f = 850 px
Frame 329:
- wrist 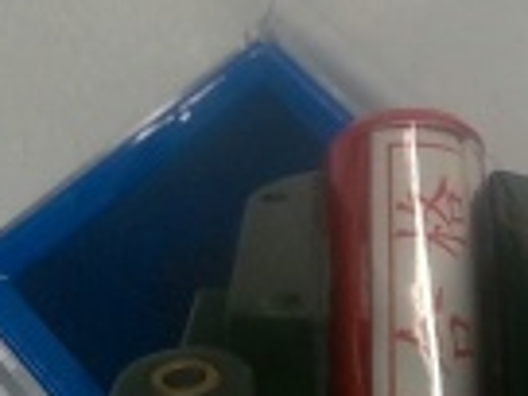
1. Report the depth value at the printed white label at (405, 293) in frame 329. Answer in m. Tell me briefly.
Roughly 0.091 m.
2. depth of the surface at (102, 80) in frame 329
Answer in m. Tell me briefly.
About 0.203 m from the camera.
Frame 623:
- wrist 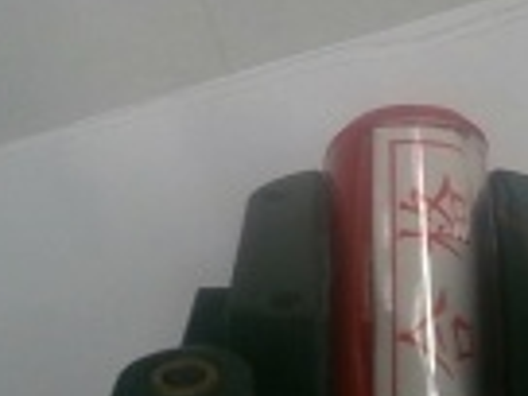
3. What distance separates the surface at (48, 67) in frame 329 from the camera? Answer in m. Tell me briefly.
Looks like 0.205 m.
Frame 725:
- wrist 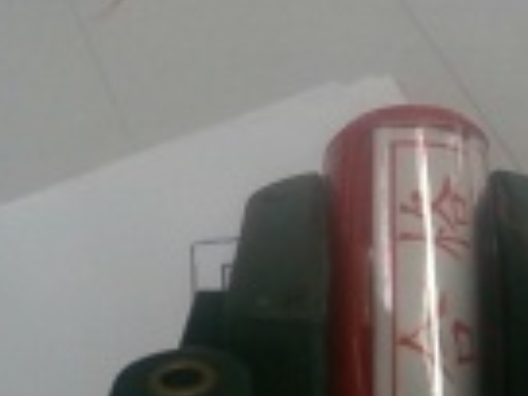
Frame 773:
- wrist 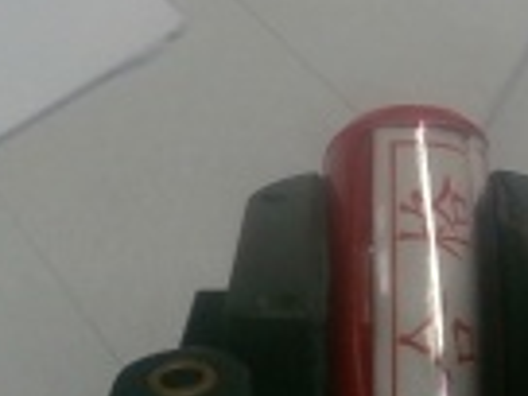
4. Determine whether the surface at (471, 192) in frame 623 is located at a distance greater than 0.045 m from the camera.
yes
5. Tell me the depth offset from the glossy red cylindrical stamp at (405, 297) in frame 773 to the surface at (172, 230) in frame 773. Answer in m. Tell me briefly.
0.131 m.
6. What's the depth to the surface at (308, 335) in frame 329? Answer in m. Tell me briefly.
Roughly 0.076 m from the viewpoint.
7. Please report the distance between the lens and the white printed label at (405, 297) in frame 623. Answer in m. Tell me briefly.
0.090 m.
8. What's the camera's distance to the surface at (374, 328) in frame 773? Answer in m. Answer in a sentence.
I'd say 0.090 m.
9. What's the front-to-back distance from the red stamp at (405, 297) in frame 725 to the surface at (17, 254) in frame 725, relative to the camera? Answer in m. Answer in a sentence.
It's 0.129 m farther away.
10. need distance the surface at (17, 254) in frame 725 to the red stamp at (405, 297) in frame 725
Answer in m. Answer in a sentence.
My estimate is 0.151 m.
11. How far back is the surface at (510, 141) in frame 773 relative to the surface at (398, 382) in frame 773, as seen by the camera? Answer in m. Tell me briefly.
Estimated 0.143 m.
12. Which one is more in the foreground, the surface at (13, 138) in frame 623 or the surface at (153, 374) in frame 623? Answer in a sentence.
The nearer one is the surface at (153, 374) in frame 623.
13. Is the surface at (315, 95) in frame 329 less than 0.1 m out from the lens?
no
